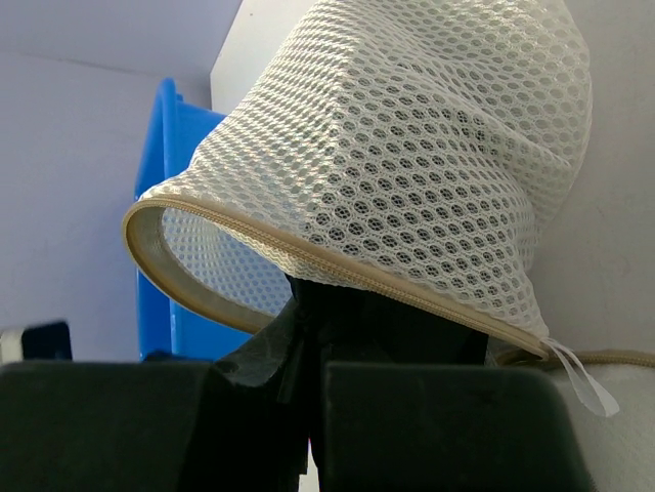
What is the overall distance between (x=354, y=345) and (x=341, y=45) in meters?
0.09

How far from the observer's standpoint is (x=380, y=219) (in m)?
0.10

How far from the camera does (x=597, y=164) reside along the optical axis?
0.16 meters

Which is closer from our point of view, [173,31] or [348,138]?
[348,138]

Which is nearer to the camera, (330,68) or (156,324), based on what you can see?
(330,68)

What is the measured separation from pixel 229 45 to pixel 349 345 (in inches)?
25.43

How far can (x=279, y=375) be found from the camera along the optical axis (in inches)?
2.73

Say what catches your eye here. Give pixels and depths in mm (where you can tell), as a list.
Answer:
- black cloth [389,319]: 115 mm
- white ribbon tag [578,380]

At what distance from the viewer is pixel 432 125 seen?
0.11m

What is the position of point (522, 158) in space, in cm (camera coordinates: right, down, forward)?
(6.0, -2.8, 12.9)

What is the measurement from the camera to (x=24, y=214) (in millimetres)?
598

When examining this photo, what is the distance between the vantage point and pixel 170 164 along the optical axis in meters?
0.32

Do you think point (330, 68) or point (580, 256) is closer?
point (330, 68)

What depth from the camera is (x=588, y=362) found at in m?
0.16

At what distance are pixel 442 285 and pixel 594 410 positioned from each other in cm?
10.6

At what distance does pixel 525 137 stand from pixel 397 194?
2.26 inches

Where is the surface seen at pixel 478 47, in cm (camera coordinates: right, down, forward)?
(4.9, -6.8, 13.8)

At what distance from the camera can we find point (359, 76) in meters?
0.11
